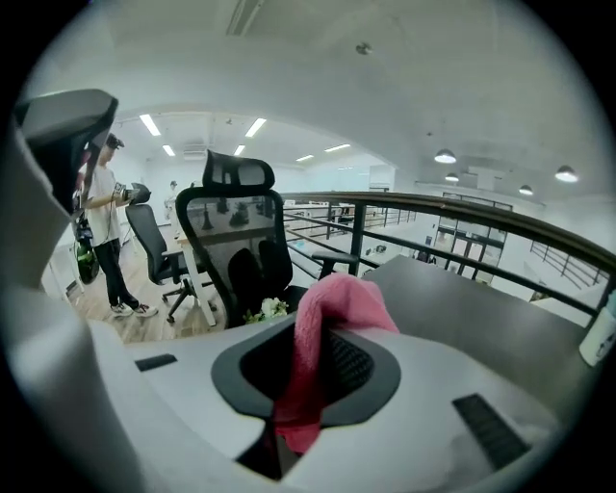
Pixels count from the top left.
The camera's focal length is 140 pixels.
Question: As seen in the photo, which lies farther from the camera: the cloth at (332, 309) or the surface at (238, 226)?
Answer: surface at (238, 226)

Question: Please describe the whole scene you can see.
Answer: I'm looking through a wide, round view of a bright, white-walled office on an upper level, with a dark railing overlooking a lower area. There are black office chairs and a person standing on the left, while a pink piece of fabric is close to me in the foreground. Lights hang from or are set into the white ceiling.

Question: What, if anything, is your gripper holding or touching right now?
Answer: My gripper appears to be holding a pink cloth.

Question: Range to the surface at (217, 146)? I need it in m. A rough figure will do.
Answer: 4.8

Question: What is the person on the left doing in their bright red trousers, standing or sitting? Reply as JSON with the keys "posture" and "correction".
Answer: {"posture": "standing", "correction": "The trousers are dark, not bright red."}

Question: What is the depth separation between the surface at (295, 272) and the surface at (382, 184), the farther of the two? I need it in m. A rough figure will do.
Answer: 3.0

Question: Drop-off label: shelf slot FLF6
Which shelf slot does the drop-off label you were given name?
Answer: Slot FLF6

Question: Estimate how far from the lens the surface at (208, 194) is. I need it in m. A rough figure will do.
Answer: 0.4

